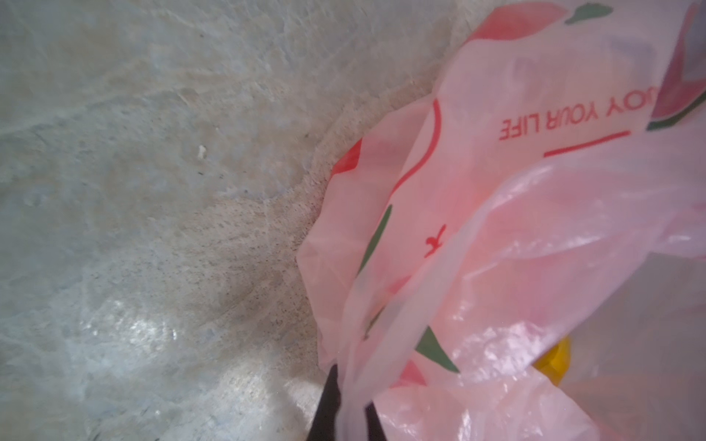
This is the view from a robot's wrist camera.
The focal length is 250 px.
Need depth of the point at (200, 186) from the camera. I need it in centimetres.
10.5 centimetres.

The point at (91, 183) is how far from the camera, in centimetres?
9.2 centimetres.

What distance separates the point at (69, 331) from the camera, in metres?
0.092 metres.

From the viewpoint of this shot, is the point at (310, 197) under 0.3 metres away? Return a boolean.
True

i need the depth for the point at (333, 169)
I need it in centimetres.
12.5 centimetres.

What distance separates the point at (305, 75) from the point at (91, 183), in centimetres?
9.6 centimetres.

